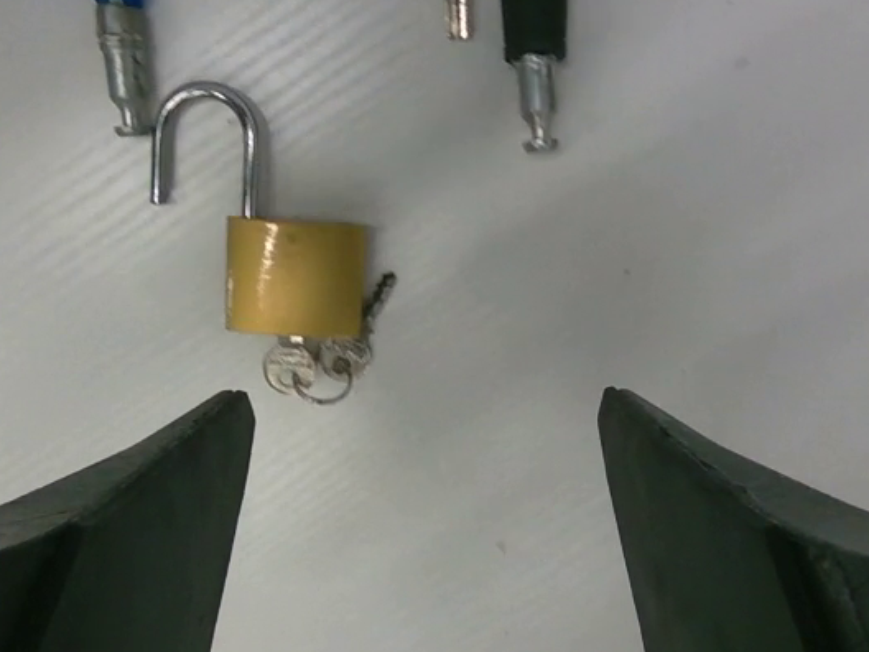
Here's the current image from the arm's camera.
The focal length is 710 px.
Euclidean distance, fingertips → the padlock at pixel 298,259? 60 millimetres
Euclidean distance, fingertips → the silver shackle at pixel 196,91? 105 millimetres
